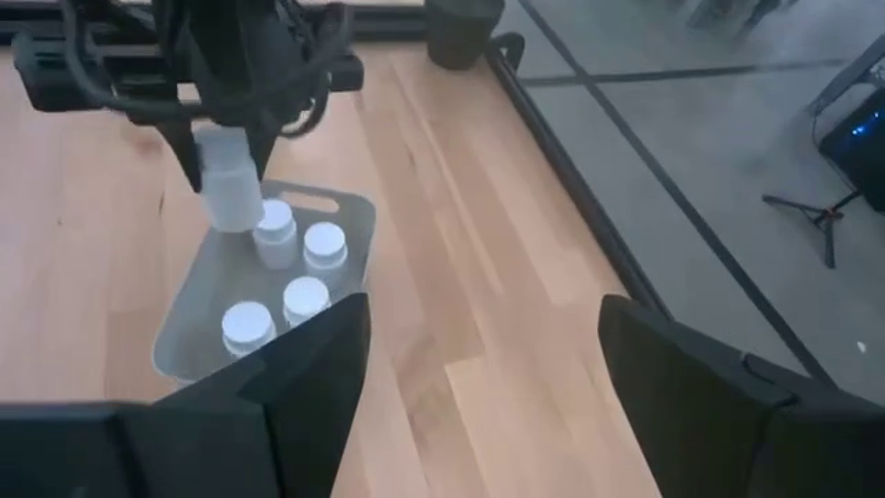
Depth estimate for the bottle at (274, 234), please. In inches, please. 16.1in
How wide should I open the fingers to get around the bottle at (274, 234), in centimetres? 3.8cm
